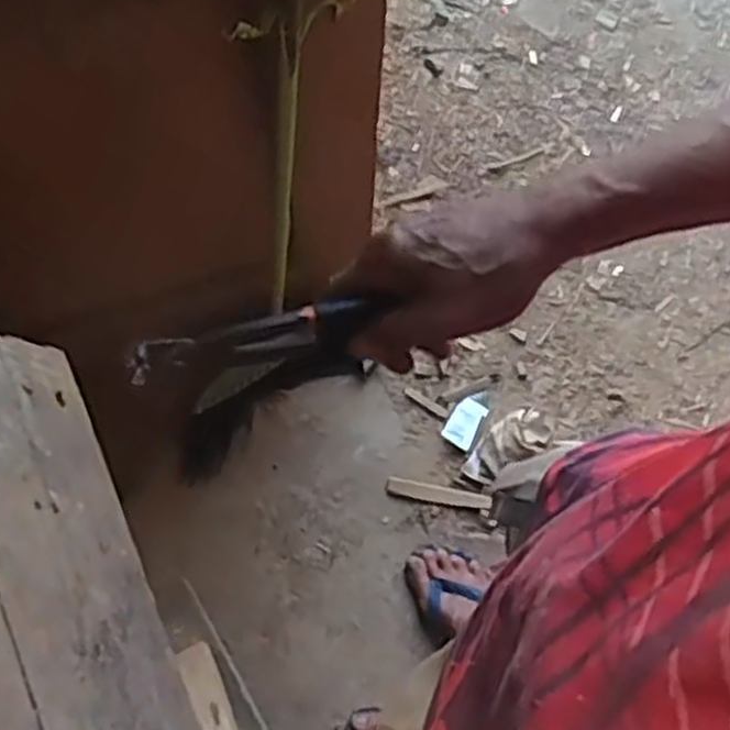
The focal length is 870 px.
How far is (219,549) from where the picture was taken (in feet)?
4.288

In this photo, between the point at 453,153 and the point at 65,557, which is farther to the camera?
the point at 453,153

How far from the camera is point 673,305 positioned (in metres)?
1.402

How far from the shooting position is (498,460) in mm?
1305

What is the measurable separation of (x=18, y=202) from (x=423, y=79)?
82.9 cm

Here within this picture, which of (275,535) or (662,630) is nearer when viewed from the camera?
(662,630)

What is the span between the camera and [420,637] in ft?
4.233

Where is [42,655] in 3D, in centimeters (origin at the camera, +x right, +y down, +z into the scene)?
(-14.0, 12.6, 37.5)

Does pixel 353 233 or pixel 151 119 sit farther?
pixel 353 233

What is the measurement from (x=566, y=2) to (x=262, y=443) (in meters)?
0.959

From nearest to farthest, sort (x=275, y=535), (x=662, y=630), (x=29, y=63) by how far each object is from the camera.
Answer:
(x=662, y=630) → (x=29, y=63) → (x=275, y=535)

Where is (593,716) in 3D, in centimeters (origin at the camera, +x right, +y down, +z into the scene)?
(9.4, 14.5, 36.7)

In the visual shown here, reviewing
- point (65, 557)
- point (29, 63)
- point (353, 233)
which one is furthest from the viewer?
point (353, 233)

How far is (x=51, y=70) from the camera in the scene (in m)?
0.751

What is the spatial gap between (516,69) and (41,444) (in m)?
1.284

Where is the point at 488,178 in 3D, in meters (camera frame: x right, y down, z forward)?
(0.211, -0.319, 1.481)

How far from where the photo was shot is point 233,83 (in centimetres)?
90.0

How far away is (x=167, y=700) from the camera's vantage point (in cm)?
44.3

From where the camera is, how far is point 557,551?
445mm

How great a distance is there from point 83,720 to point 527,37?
1.433 m

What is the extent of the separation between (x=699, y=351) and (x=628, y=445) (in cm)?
86.4

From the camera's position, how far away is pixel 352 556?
52.05 inches

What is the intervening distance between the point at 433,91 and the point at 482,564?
0.799 metres
